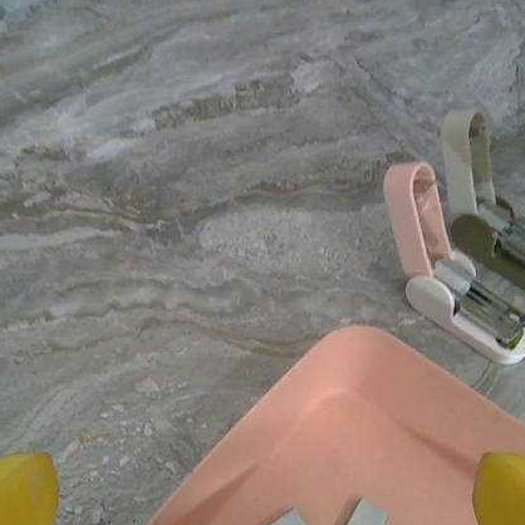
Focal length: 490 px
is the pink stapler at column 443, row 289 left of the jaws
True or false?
false

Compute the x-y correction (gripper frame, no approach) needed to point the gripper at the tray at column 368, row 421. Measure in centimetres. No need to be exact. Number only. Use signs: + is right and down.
5, 7

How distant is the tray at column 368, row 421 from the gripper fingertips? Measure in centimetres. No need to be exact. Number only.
14

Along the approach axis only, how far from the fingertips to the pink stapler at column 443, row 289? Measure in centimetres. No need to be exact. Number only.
15

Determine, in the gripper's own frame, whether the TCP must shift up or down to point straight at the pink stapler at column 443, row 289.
down

